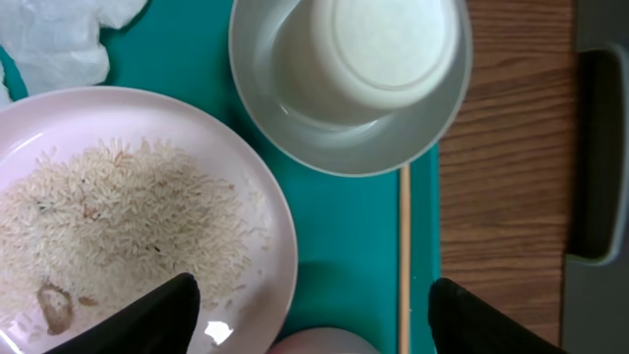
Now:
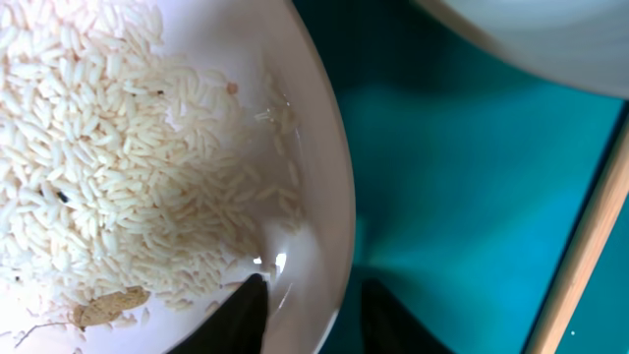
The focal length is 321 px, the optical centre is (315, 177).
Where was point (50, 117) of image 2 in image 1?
[151, 212]
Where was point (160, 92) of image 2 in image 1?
[199, 193]
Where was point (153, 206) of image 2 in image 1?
[198, 248]
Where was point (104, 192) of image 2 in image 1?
[176, 244]
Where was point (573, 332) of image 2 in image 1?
[414, 277]
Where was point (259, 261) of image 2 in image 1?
[252, 270]
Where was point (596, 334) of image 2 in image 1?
[422, 274]
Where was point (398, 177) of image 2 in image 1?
[312, 214]
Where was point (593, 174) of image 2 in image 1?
[396, 198]
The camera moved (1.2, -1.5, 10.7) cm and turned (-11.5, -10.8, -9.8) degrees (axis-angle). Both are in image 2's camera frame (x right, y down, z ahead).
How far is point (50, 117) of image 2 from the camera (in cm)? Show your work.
Same point in image 1: (151, 212)
Lens distortion: small
Without the rotation = (151, 212) rotated by (11.5, 10.8, 9.8) degrees = (223, 126)
Disparity in x = 223 - 50 = 173 px
Pixels from centre = 223 - 315 = -92 px
Depth = (focal length * move right - pixels from centre * move ahead) / disparity = (321 * 1.2 - (-92) * 10.7) / 173 = (385.2 - (-984.4)) / 173 = 1369.6 / 173 = 7.9 cm
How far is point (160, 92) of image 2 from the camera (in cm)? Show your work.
Same point in image 1: (199, 193)
Lens distortion: small
Without the rotation = (199, 193) rotated by (11.5, 10.8, 9.8) degrees = (267, 115)
Disparity in x = 267 - 160 = 107 px
Pixels from centre = 267 - 315 = -48 px
Depth = (focal length * move right - pixels from centre * move ahead) / disparity = (321 * 1.2 - (-48) * 10.7) / 107 = (385.2 - (-513.6)) / 107 = 898.8 / 107 = 8.4 cm
